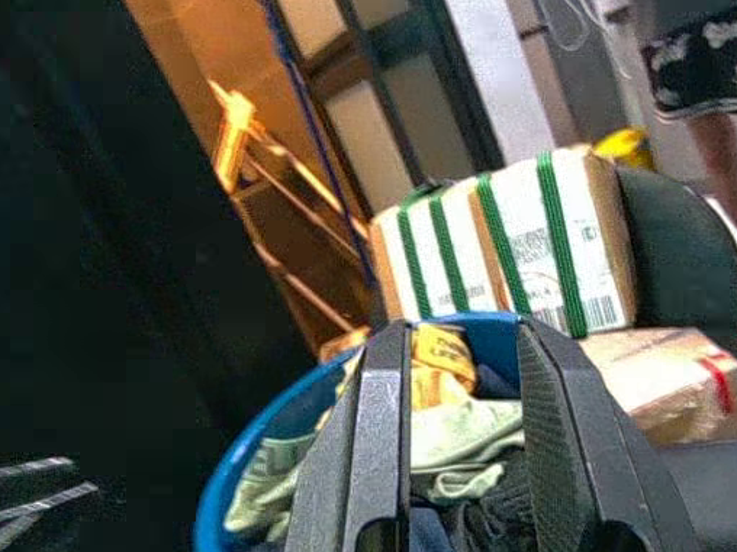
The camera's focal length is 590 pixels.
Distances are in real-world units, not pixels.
distance between the spot at (131, 202) and the spot at (717, 261)	0.560 meters
distance camera to the spot at (131, 202)	0.576 meters
the spot at (673, 407) distance from the spot at (418, 548)	0.249 meters
the spot at (575, 407) depth	0.079 meters
